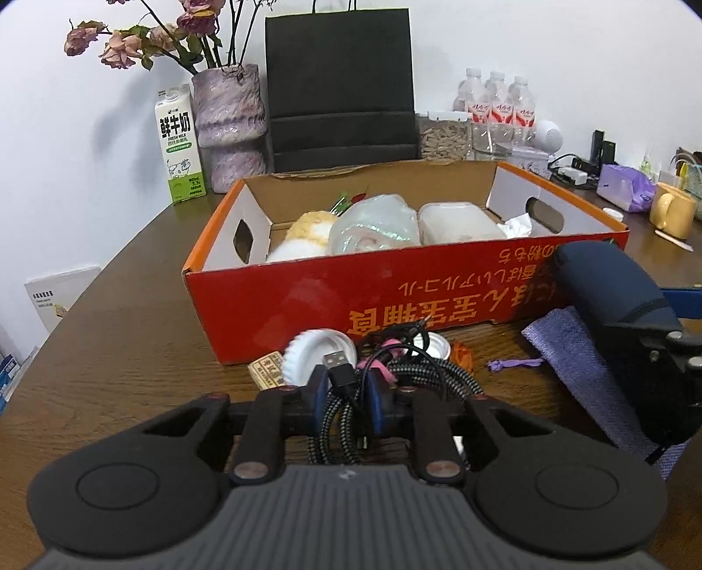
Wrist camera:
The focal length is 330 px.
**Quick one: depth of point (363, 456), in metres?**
I'd estimate 0.139 metres.

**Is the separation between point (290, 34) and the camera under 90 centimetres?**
yes

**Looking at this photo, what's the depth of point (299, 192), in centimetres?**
36.7 centimetres.

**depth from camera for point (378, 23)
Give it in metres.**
0.426 metres.

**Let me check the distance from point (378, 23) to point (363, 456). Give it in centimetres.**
I get 60.1 centimetres.

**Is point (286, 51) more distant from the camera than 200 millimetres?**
yes

